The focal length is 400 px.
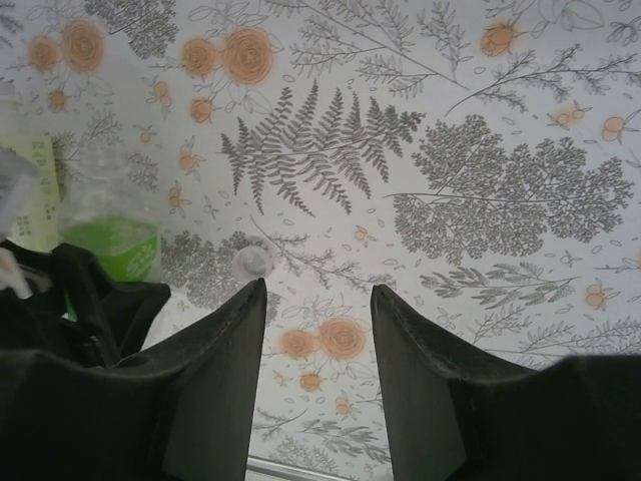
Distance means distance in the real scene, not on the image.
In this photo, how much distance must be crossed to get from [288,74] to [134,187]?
0.560 feet

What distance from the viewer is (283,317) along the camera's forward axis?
0.35m

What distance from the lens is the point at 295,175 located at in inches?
12.19

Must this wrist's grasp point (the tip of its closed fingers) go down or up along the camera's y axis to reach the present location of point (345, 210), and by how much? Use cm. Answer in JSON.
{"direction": "up", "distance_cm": 4.1}

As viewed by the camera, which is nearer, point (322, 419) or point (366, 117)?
point (366, 117)

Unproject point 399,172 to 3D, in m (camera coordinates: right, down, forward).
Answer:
(0.057, -0.049, 0.291)

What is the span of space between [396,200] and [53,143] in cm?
31.2

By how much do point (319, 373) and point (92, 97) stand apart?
12.22 inches

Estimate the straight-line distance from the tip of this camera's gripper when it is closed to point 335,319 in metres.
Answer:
0.19

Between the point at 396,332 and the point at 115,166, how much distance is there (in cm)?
33.3

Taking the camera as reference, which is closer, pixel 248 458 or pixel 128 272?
pixel 128 272

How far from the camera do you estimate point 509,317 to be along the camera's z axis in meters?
0.30

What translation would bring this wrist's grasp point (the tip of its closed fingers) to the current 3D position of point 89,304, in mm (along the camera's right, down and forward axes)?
(-129, 18, 71)

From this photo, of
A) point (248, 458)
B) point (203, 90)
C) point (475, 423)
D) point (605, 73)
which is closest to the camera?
point (475, 423)

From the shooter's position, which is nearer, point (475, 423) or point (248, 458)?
point (475, 423)

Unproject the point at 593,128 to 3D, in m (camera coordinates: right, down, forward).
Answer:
(0.177, -0.072, 0.254)

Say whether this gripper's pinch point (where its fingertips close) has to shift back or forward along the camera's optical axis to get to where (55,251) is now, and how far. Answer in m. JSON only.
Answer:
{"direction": "forward", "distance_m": 0.063}

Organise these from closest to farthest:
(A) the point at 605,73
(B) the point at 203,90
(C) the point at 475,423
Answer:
1. (C) the point at 475,423
2. (A) the point at 605,73
3. (B) the point at 203,90

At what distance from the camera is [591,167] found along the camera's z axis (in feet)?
0.85

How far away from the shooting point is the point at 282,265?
1.092 feet

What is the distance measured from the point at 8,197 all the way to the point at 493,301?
30.6cm

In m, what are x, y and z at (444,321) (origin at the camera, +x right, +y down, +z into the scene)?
(0.097, 0.065, 0.312)

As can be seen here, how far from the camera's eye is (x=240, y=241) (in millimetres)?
336

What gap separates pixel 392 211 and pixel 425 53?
0.367 ft

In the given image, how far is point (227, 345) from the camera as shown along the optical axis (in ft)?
0.29

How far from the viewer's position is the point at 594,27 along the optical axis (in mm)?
240

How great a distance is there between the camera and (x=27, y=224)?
0.33 m
